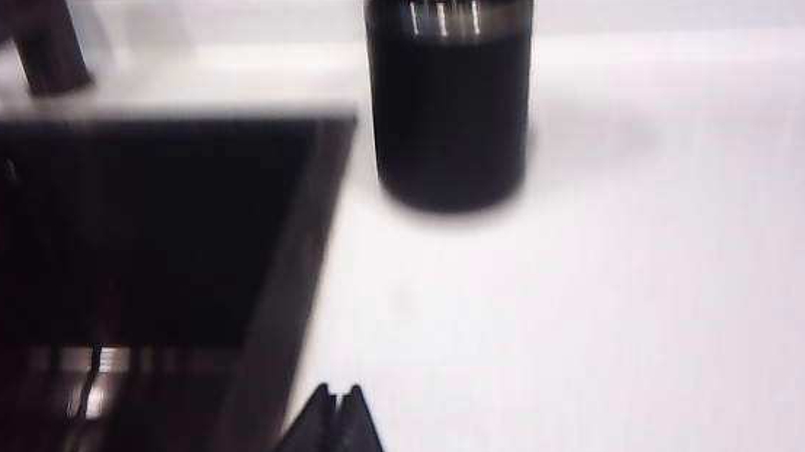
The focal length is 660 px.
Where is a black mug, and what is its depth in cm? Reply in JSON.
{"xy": [449, 25], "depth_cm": 29.4}
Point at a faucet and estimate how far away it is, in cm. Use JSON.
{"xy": [19, 3], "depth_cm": 45.1}
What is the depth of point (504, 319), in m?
0.286
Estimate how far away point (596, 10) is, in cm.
53.3
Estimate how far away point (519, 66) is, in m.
0.320
